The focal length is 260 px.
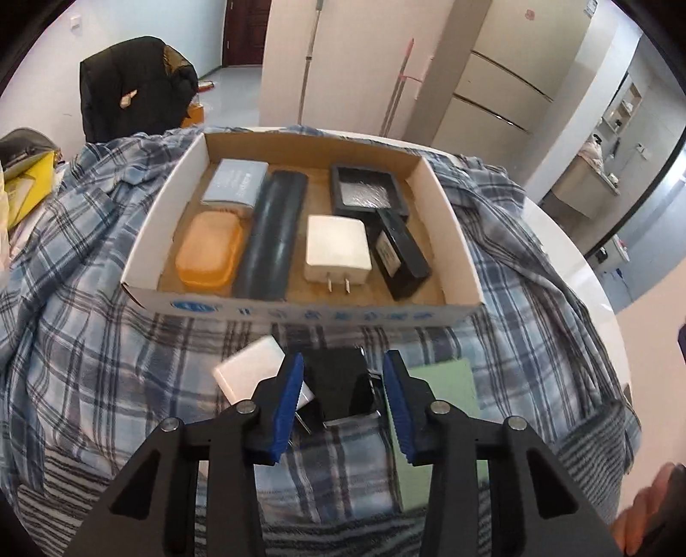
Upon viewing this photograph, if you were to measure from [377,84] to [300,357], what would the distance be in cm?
162.8

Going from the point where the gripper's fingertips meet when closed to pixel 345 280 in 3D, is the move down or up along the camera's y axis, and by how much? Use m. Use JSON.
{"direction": "up", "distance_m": 0.041}

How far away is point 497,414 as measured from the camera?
0.540ft

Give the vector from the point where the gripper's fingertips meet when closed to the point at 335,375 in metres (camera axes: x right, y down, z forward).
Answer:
(-0.004, 0.012, 0.008)

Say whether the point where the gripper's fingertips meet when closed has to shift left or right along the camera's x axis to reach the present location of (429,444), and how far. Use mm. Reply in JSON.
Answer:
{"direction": "right", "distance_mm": 25}

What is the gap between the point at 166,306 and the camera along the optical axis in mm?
139

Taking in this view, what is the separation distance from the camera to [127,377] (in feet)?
0.405

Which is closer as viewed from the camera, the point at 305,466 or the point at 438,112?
the point at 305,466

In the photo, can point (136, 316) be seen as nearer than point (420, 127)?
Yes

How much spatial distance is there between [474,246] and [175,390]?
29.5cm

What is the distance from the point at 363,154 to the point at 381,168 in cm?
2.7

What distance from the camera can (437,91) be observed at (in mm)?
992

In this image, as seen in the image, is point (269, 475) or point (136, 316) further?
point (136, 316)

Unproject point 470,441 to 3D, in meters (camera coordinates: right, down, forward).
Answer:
(0.036, 0.042, 0.058)

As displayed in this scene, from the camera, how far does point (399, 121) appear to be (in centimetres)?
138.6

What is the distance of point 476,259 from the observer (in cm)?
24.5

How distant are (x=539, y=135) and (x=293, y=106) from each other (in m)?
1.540

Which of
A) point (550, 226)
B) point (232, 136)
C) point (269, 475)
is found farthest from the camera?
point (550, 226)

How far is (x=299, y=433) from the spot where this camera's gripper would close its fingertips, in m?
0.056

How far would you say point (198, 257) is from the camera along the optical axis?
0.160 m

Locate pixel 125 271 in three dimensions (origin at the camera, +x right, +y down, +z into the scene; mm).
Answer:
(-130, -11, 118)

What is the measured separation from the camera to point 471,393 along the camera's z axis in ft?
0.522

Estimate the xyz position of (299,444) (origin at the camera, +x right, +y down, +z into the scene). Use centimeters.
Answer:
(-2.5, 9.0, 13.2)

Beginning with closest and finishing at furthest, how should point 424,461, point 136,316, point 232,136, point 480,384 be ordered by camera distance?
point 424,461, point 136,316, point 480,384, point 232,136

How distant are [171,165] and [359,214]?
0.212m

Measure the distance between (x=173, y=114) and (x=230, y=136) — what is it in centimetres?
121.5

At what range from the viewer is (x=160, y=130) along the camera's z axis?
890 millimetres
